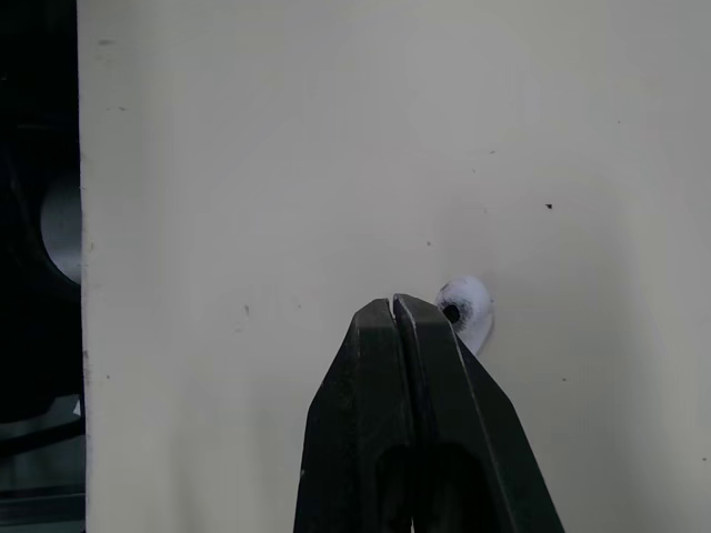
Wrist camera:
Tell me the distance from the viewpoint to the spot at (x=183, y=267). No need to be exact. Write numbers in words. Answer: thirteen centimetres
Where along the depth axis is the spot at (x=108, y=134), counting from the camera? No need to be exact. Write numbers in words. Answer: fourteen centimetres
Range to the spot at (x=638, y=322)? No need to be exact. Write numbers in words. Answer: eleven centimetres
